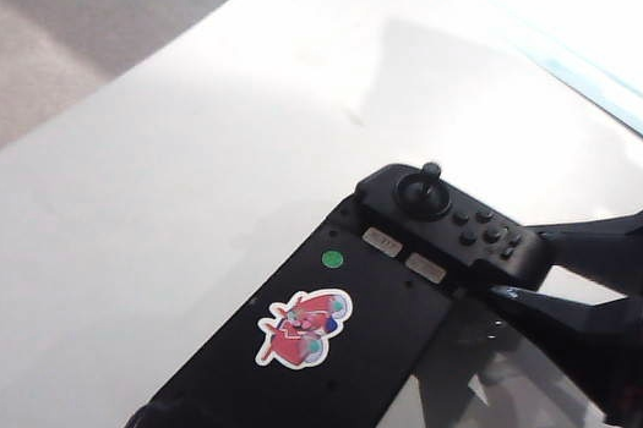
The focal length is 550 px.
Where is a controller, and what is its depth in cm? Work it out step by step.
Location: (267, 415)
Edges: (253, 296), (377, 422)
Size in pixels = √((377 − 253)² + (422 − 296)²) = 177 px
Real size ≈ 8.0 cm
Distance from the camera = focal length × real size / size in pixels = 550 × 8.0 / 177 = 24.9 cm
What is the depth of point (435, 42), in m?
0.415
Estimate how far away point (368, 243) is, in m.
0.282
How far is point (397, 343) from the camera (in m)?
0.261
